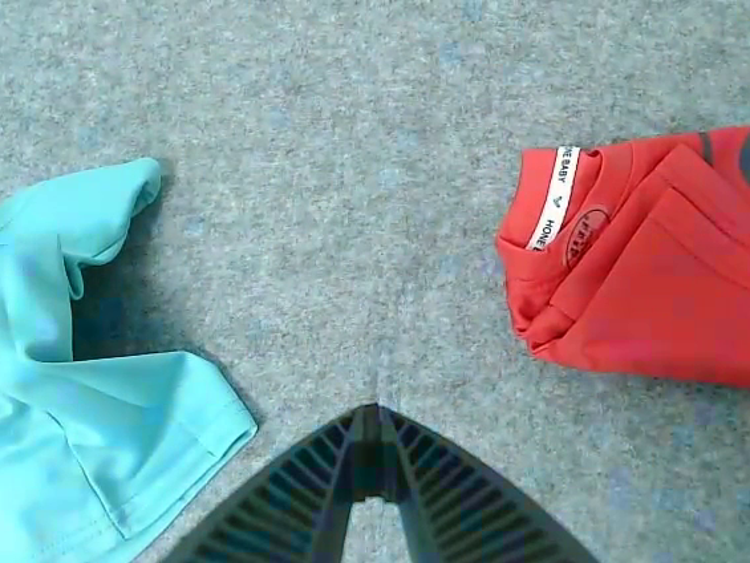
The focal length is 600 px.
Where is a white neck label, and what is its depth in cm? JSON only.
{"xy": [552, 198], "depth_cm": 27.7}
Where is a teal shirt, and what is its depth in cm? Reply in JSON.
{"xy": [85, 399], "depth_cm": 27.5}
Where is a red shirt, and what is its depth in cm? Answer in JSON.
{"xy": [684, 299], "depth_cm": 26.7}
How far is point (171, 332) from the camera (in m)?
0.33
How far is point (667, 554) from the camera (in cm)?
27.5
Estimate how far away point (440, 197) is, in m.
0.32
